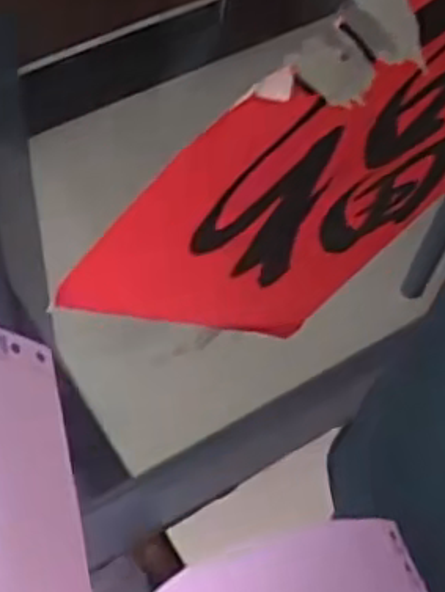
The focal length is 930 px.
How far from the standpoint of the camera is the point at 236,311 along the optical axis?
988 millimetres

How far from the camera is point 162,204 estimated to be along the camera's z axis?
733 millimetres

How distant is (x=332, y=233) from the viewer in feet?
3.218

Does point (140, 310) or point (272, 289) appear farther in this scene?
point (272, 289)

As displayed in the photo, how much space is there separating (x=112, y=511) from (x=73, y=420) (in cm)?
15.0

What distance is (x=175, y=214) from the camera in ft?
2.475

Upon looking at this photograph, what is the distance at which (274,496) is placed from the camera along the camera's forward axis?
1.550m

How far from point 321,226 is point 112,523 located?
1.930 feet

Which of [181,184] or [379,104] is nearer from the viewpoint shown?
[181,184]

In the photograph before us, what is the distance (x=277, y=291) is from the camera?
3.294 feet

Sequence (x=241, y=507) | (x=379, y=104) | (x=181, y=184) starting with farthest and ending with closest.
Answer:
(x=241, y=507) > (x=379, y=104) > (x=181, y=184)

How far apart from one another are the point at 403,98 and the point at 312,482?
874 millimetres

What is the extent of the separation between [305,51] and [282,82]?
36mm

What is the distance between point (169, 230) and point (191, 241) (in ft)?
0.131

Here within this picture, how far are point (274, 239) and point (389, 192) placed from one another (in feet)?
0.492

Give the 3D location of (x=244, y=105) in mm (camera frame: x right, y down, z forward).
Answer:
(16, -141, 698)

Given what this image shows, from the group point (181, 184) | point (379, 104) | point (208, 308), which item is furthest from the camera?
point (208, 308)

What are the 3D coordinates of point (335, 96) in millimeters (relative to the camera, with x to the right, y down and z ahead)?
(90, -160, 762)

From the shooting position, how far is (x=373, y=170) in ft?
3.019

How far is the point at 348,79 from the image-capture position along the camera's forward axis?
2.456 feet

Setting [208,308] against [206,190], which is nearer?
[206,190]

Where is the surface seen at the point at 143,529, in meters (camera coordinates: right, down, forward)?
(-0.118, 0.351, 1.381)

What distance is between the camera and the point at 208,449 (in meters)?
1.383
